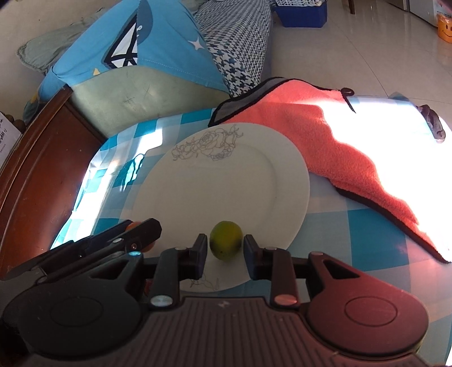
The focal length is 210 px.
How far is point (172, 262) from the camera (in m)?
0.083
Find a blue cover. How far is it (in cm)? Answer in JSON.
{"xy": [152, 33], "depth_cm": 22.7}
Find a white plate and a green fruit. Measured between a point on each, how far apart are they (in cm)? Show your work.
White plate: at (242, 174), depth: about 22.6 cm
Green fruit: at (226, 235), depth: about 13.7 cm
Difference in the image plane: about 5.0 cm
Depth difference = 22.6 - 13.7 = 8.9 cm
Distance = sqrt(difference in the image plane^2 + depth difference^2) = sqrt(5.0^2 + 8.9^2) = 10.2 cm
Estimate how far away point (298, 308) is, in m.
0.055
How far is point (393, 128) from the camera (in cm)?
18.2
